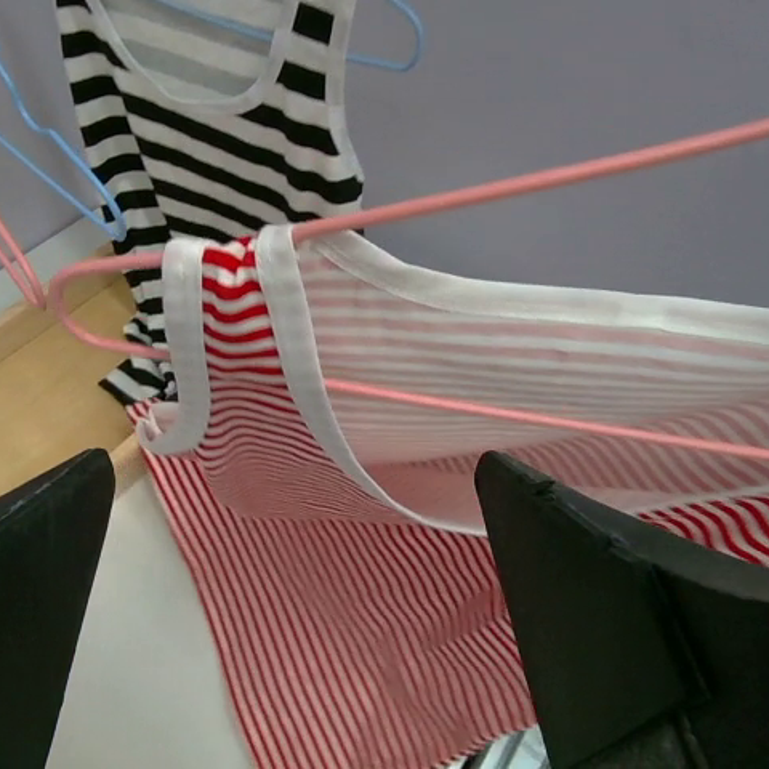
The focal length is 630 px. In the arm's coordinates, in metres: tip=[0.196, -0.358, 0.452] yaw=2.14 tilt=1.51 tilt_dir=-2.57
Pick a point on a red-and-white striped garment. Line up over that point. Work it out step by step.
Red-and-white striped garment: pixel (358, 616)
Where the gripper would land: (266, 739)
Gap right in the image ~ 0.075 m
Gap up in the image ~ 0.097 m
Image right, in the arm's axes = (cos(yaw), sin(yaw)) = (cos(2.14), sin(2.14)) = (-0.539, 0.842)
Image up, in the arm's axes = (-sin(yaw), cos(yaw)) = (-0.842, -0.539)
Move = gap right * image right + gap up * image up = 0.075 * (-0.539, 0.842) + 0.097 * (-0.842, -0.539) = (-0.122, 0.011) m
Goal = tip + move = (0.196, -0.358) + (-0.122, 0.011) = (0.074, -0.347) m
Length of the move = sqrt((-0.122)**2 + 0.011**2) = 0.122 m
Lined up before moving (within 0.02 m)? 0.122 >= 0.02, so no
